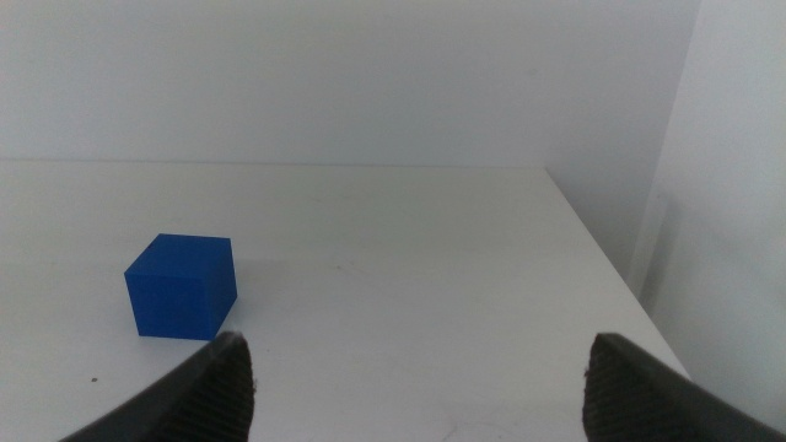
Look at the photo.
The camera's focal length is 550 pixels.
<question>Is the target, the blue cube at [181, 271], left or right of where the fingers are?</question>
<answer>left</answer>
<question>How much does the wrist need to advance for the fingertips to be even with the blue cube at [181, 271] (millimeters)?</question>
<answer>218 millimetres</answer>
